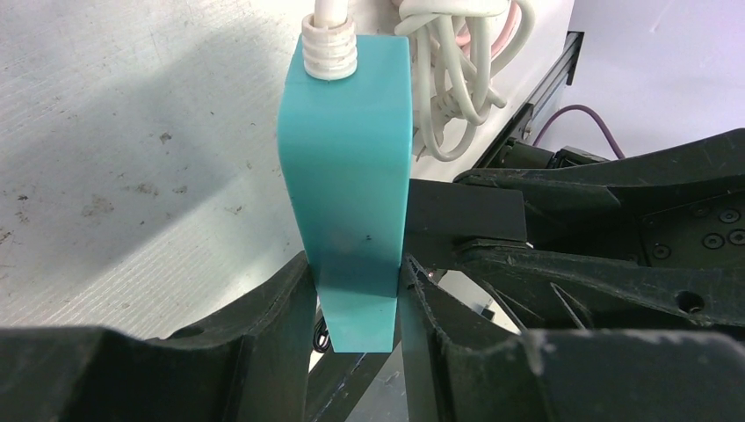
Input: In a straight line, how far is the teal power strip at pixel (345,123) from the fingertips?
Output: 7.7cm
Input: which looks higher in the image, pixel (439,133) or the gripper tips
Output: pixel (439,133)
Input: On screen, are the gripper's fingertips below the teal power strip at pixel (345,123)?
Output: yes
